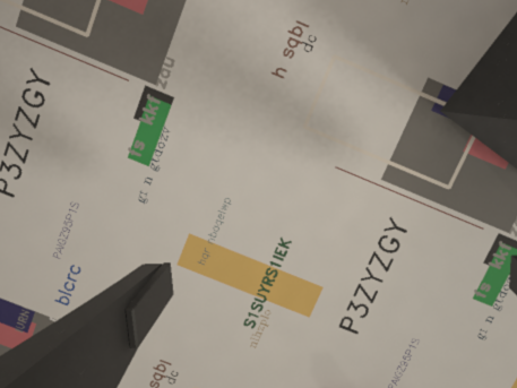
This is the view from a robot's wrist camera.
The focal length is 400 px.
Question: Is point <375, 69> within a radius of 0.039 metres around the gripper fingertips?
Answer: no

